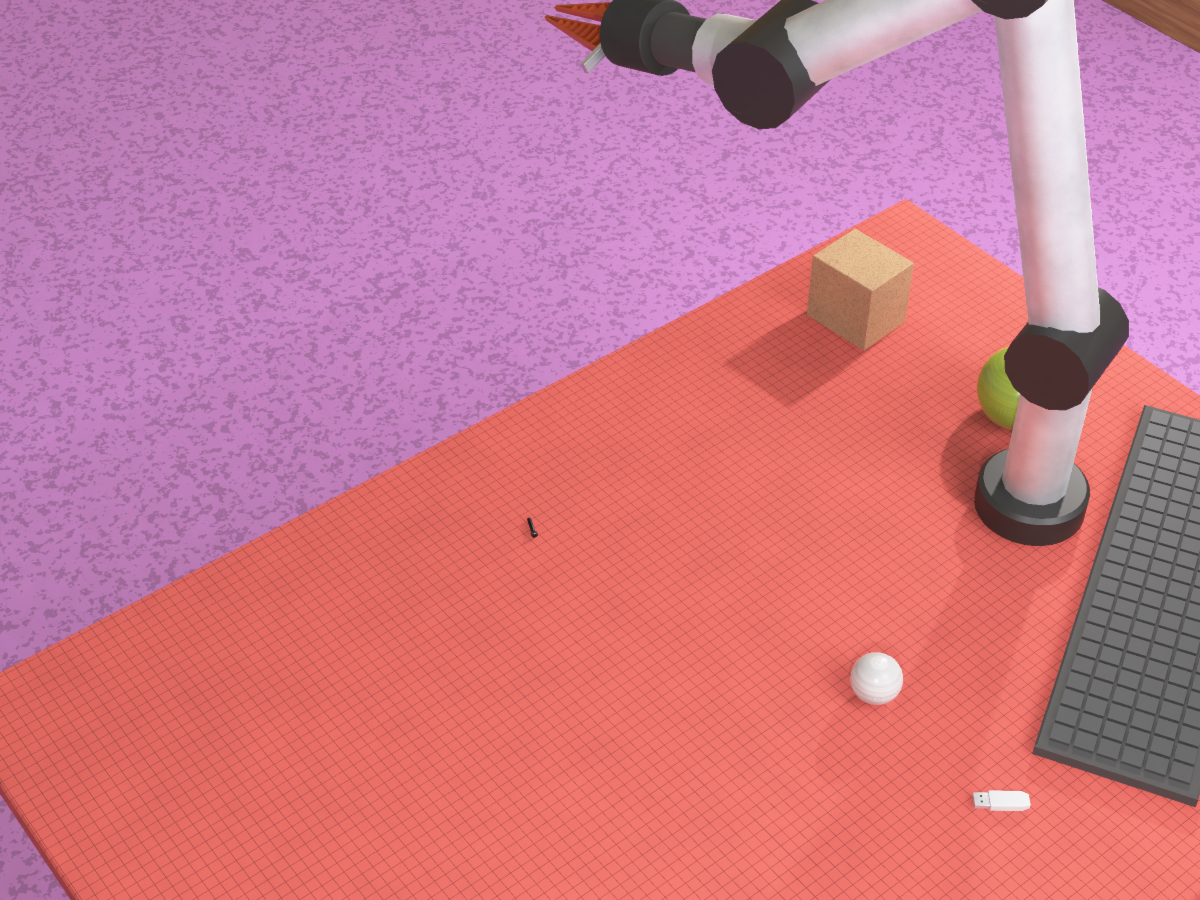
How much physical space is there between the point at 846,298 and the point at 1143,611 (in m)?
0.43

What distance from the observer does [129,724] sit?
1514 mm

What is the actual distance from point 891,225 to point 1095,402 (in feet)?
1.06

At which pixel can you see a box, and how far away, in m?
[859,288], 1.799 m

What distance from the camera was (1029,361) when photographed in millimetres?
1529

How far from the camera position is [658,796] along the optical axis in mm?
1464

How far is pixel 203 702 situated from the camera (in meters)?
1.53

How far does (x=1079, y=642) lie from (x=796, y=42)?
1.809ft

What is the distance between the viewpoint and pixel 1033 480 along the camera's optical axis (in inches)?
63.92

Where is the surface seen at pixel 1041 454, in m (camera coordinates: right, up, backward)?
(0.380, -0.004, -1.601)

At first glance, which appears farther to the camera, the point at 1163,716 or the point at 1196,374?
the point at 1196,374

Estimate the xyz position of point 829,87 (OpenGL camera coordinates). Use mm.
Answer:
(405, 640, -3286)

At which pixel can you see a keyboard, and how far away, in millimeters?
[1139,627], 1566 millimeters

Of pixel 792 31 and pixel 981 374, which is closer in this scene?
pixel 792 31

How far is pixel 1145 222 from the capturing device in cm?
301.0

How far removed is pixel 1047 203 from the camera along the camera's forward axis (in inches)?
56.77

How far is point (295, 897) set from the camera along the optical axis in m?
1.40

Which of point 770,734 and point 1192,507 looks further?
point 1192,507

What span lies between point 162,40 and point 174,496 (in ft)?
3.86
